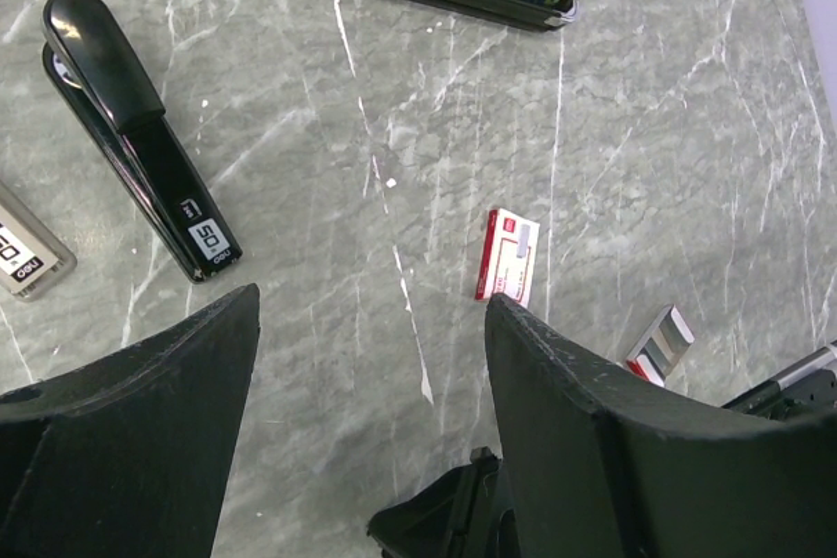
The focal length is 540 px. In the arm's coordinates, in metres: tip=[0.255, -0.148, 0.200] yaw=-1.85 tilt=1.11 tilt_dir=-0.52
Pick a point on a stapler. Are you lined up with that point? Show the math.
Stapler: pixel (133, 129)
Going straight down, the gripper lands at: (241, 314)
Offset right in the image ≈ -0.065 m
Offset up in the image ≈ 0.082 m
Image right, in the arm's axes = (cos(yaw), sin(yaw)) = (cos(-1.85), sin(-1.85)) = (-0.276, -0.961)
Image up, in the arm's axes = (-sin(yaw), cos(yaw)) = (0.961, -0.276)
Move = offset right × image right + offset up × image up = -0.065 × (-0.276, -0.961) + 0.082 × (0.961, -0.276) = (0.097, 0.040) m
New position = tip + move = (0.255, -0.148) + (0.097, 0.040) = (0.352, -0.108) m
Length of the move = √(0.097² + 0.040²) = 0.105 m
Lined up (within 0.02 m)? 0.105 ≥ 0.02, so no
